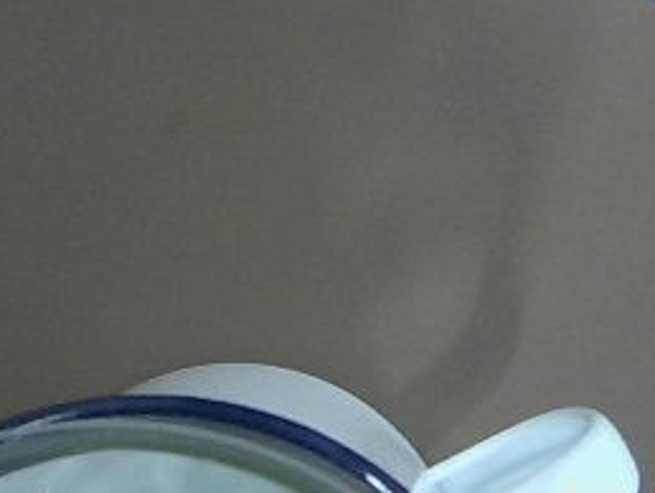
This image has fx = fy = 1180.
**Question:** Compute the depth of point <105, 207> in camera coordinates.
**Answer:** 0.263 metres.

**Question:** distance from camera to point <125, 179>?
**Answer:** 0.262 metres.

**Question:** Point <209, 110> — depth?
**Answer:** 0.261 metres.

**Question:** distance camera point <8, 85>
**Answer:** 0.263 metres.

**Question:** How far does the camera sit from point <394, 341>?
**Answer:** 0.260 metres.

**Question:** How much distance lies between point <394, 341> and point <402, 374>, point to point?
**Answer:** 0.007 metres.

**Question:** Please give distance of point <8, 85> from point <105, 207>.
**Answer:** 0.034 metres.

